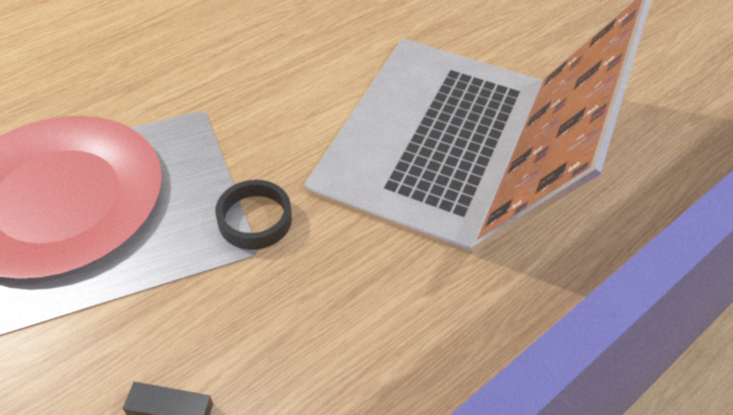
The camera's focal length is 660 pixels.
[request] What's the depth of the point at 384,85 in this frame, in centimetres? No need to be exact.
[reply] roughly 98cm
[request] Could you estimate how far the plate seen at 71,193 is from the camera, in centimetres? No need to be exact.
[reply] roughly 84cm
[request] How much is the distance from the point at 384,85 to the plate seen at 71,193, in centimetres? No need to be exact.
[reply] roughly 46cm
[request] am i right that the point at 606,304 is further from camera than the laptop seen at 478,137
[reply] no
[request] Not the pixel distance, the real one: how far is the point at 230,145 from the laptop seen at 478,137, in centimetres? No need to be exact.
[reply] roughly 35cm
